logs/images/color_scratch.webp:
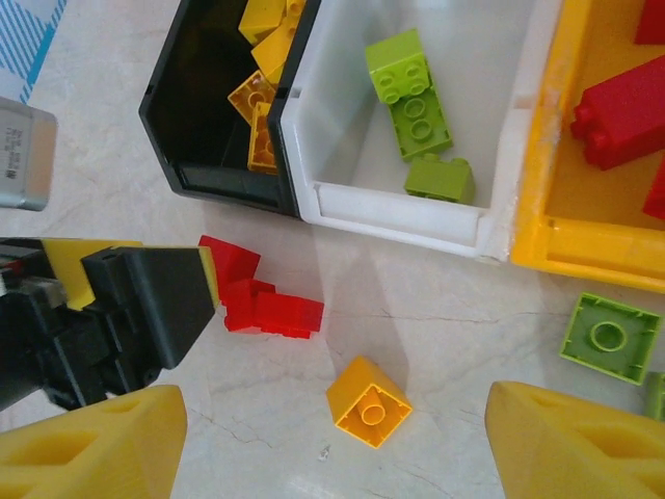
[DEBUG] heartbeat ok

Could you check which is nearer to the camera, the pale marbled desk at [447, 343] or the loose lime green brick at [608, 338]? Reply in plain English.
It's the loose lime green brick.
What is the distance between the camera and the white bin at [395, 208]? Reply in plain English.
0.22 m.
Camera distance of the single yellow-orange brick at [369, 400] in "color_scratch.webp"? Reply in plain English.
0.22 m from the camera.
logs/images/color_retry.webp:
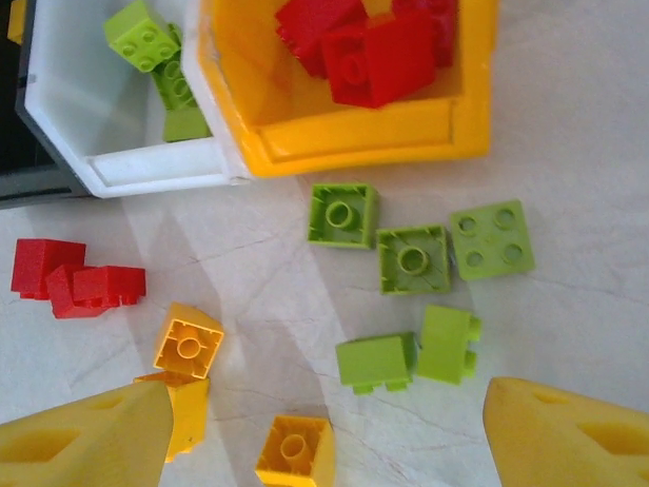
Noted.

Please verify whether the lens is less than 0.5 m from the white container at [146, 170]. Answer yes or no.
Yes
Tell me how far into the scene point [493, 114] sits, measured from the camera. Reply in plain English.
0.21 m.
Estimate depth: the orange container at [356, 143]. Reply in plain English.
It's roughly 0.20 m from the lens.
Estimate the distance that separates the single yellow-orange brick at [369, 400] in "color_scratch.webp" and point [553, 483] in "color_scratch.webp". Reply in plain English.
Looks like 0.16 m.
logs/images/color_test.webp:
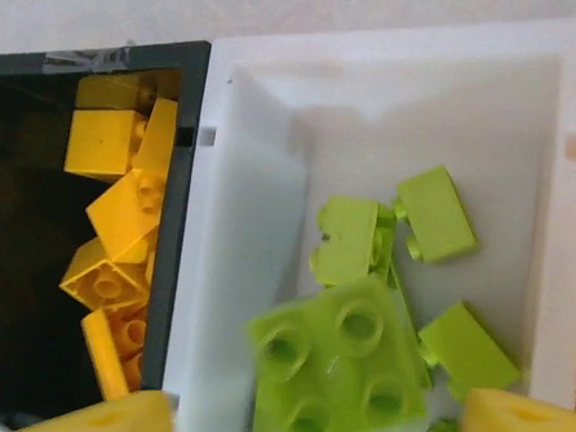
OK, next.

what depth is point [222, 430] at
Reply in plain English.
Estimated at 0.19 m.
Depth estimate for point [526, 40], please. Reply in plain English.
0.14 m.
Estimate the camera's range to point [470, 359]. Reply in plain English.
It's roughly 0.17 m from the lens.
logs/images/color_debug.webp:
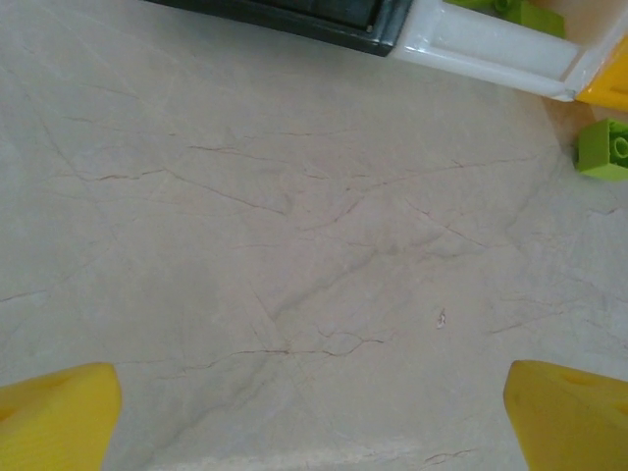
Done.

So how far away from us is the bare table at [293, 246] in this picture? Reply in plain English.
Roughly 0.19 m from the viewpoint.
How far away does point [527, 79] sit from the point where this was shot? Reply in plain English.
Around 0.21 m.
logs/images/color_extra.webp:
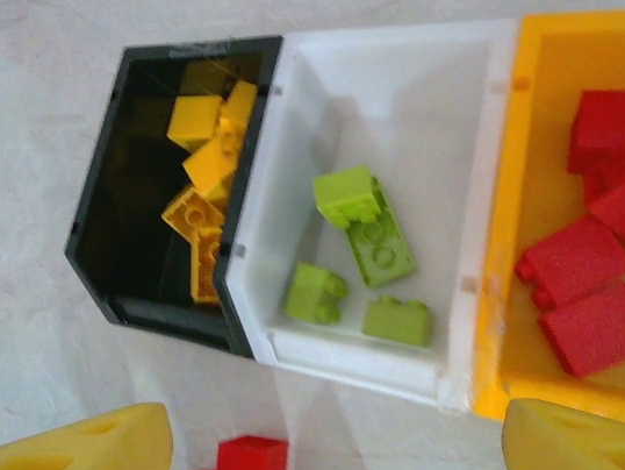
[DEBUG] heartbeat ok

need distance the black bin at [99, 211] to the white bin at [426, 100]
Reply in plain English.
That's roughly 0.21 m.
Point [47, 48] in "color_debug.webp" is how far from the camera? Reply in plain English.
Close to 0.17 m.
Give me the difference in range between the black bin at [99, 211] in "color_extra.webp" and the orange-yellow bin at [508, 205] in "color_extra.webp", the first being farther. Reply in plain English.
The gap is 0.11 m.
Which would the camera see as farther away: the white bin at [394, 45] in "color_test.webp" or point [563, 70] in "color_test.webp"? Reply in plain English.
The white bin at [394, 45] in "color_test.webp" sits farther back.
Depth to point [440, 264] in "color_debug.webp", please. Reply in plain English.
Point [440, 264] in "color_debug.webp" sits about 0.22 m away.
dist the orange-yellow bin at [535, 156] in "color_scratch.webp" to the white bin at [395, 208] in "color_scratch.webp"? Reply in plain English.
Straight line: 0.07 m.
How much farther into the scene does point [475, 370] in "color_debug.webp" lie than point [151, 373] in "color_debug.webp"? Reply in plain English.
Around 0.05 m, I think.
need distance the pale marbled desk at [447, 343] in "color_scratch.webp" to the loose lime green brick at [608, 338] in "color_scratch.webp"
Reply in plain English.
That's roughly 0.08 m.
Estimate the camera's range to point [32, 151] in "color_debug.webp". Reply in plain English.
About 0.16 m from the camera.
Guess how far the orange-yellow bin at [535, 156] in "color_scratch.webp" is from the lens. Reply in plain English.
About 0.16 m from the camera.
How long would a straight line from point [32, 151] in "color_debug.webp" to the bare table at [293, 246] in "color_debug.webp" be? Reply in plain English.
About 0.12 m, straight-line.
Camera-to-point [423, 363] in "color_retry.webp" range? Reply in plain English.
The camera is 0.18 m from point [423, 363] in "color_retry.webp".
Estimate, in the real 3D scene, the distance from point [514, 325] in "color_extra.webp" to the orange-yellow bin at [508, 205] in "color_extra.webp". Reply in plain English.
About 0.09 m, straight-line.
